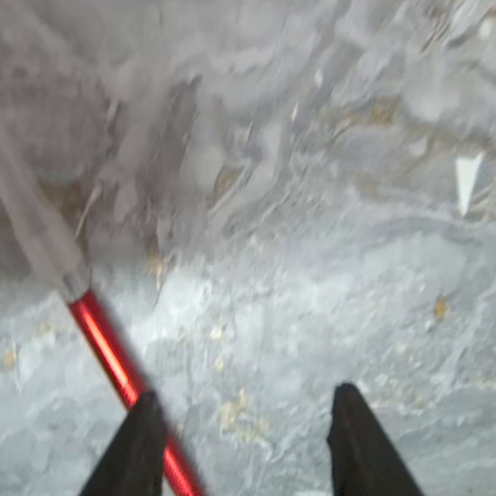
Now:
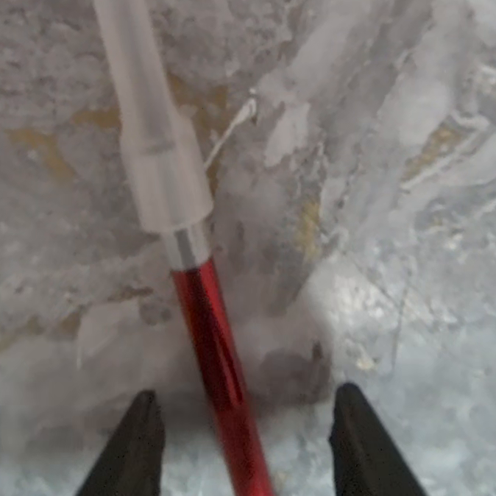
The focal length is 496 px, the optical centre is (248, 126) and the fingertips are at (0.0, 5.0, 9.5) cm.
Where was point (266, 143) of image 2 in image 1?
[113, 209]
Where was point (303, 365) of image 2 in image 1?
[175, 346]
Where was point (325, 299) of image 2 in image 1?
[178, 298]
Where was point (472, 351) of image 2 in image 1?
[285, 307]
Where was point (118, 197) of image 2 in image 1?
[24, 267]
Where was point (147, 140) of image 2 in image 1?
[30, 227]
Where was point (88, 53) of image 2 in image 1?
out of view
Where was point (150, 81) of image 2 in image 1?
[23, 192]
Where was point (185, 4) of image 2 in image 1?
[41, 139]
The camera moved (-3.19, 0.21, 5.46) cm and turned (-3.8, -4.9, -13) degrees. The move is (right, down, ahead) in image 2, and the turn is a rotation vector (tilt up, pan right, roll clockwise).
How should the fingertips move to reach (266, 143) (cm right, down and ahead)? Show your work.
In image 1: (113, 209)
Lens distortion: small
With the camera's turn undone = (113, 209) rotated by (3.8, 4.9, 13) degrees = (147, 148)
Parallax in x = 147 - 266 = -119 px
Pixels from centre = 147 - 248 = -101 px
Depth = (focal length * move right - pixels from centre * move ahead) / parallax = (496 * (-3.19) - (-101) * 5.46) / (-119) = (-1582.24 - (-551.46)) / (-119) = -1030.78 / (-119) = 8.7 cm
Right of the camera = (x - centre x) * depth / focal length = (266 - 248) * 8.7 / 496 = 0.3 cm
Down from the camera = (y - centre y) * depth / focal length = (143 - 126) * 8.7 / 496 = 0.3 cm
Offset = (right, down, depth) - fingertips = (0.3, 0.3, 8.7) - (0.0, 5.0, 9.5) = (0.3, -4.7, -0.8) cm
Between the fingers? no
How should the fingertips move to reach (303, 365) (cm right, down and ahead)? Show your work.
In image 1: (175, 346)
Lens distortion: small
With the camera's turn undone = (175, 346) rotated by (3.8, 4.9, 13) degrees = (177, 289)
Parallax in x = 177 - 303 = -126 px
Pixels from centre = 177 - 248 = -71 px
Depth = (focal length * move right - pixels from centre * move ahead) / parallax = (496 * (-3.19) - (-71) * 5.46) / (-126) = (-1582.24 - (-387.66)) / (-126) = -1194.58 / (-126) = 9.5 cm
Right of the camera ≈ 1.1 cm
Down from the camera ≈ 4.3 cm
Offset = (right, down, depth) - fingertips = (1.1, 4.3, 9.5) - (0.0, 5.0, 9.5) = (1.1, -0.7, 0.0) cm
Between the fingers? yes
